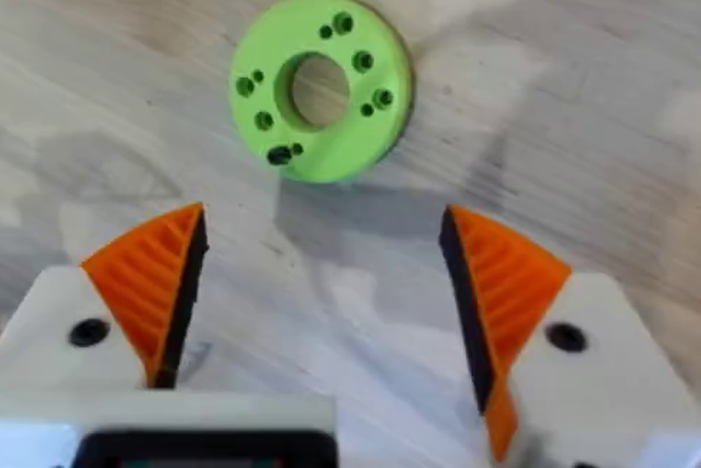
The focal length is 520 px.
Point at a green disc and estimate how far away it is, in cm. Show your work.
Location: (316, 23)
Endpoints: (230, 88), (412, 88)
Apparent size = 412 - 230 = 182 px
Actual size: about 8.9 cm
Distance = focal length * actual size / apparent size = 520 * 8.9 / 182 = 25.4 cm
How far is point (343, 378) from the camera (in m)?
0.306
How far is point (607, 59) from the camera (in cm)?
22.5
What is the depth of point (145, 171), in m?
0.315
